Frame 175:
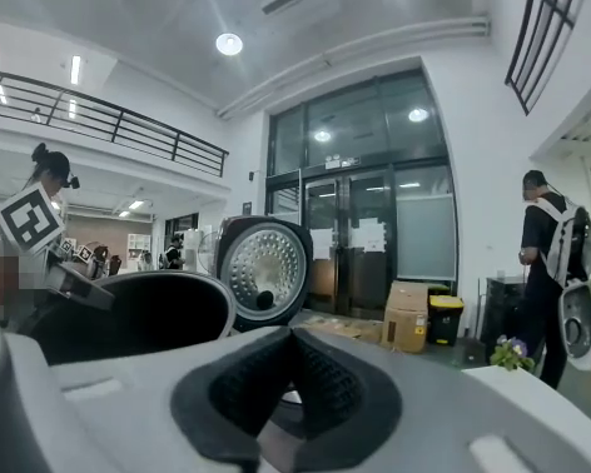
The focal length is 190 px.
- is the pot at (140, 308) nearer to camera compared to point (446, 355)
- yes
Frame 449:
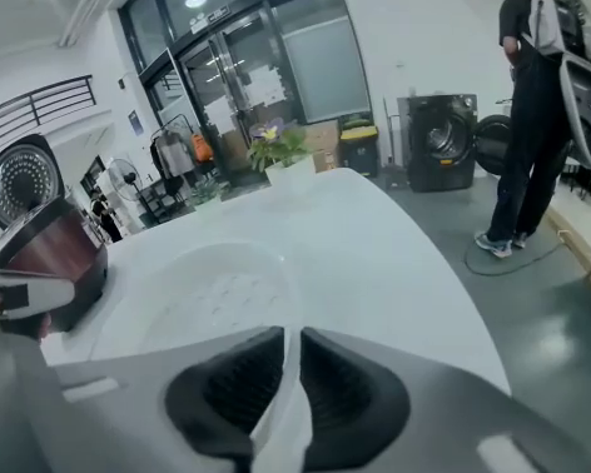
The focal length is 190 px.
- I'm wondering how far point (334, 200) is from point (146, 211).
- approx. 4.49 m
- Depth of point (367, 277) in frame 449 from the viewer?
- approx. 0.17 m
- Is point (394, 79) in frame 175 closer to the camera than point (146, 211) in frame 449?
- yes
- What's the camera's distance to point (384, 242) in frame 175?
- approx. 2.77 m
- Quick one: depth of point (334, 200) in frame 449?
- approx. 0.30 m
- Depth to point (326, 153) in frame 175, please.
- approx. 3.50 m
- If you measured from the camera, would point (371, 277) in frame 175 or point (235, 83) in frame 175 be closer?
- point (371, 277) in frame 175
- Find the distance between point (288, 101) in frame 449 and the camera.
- approx. 2.25 m
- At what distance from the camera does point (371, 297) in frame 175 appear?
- approx. 2.82 m
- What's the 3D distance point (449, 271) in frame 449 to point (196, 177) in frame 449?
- approx. 4.29 m
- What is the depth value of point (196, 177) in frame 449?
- approx. 3.58 m
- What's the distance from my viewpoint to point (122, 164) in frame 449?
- approx. 2.80 m
